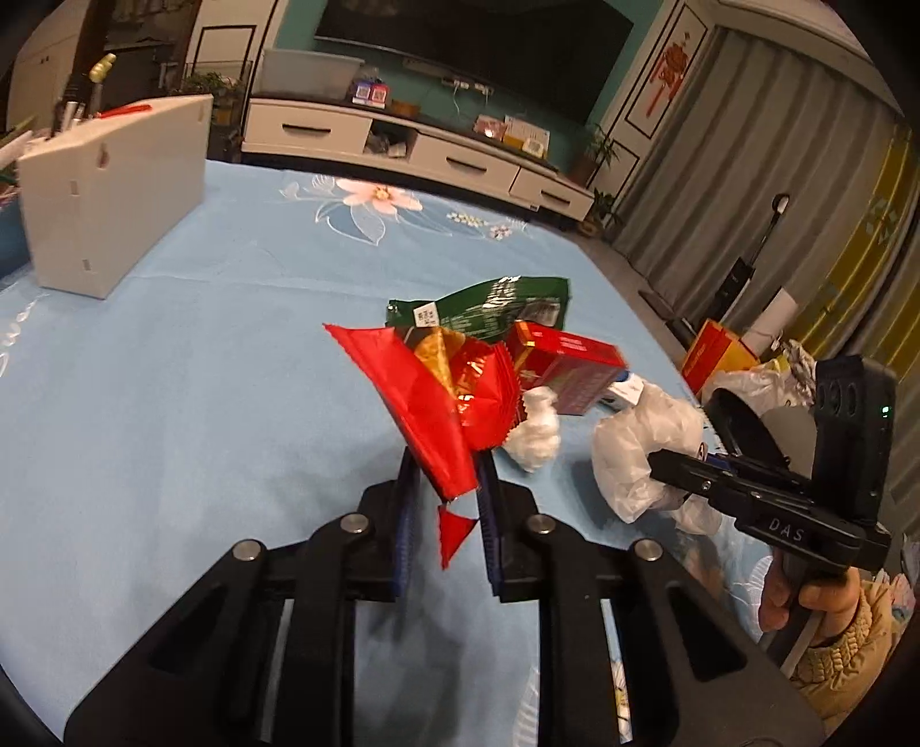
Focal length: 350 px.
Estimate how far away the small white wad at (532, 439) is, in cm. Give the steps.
Physical span ≈ 4.7 cm
Edge pixels: (521, 468), (553, 391)
Apparent span = √((553 − 521)² + (468 − 391)²) = 83 px
Distance = focal length × physical span ÷ apparent span = 350 × 4.7 ÷ 83 = 19.8 cm
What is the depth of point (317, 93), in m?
1.21
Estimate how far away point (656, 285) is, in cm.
218.2
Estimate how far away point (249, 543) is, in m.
0.07
